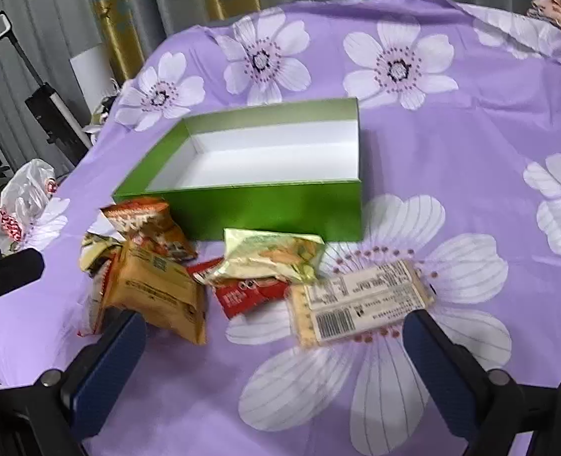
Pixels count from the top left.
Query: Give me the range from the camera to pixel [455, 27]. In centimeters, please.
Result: ~43.5cm.
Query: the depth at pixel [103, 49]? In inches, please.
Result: ~38.4in.
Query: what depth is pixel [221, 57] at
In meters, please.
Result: ~0.624m.
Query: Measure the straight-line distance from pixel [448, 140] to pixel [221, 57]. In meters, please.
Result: ~0.523m.
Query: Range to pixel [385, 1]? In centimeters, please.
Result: ~44.7cm.
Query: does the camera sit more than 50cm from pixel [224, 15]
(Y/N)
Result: Y.
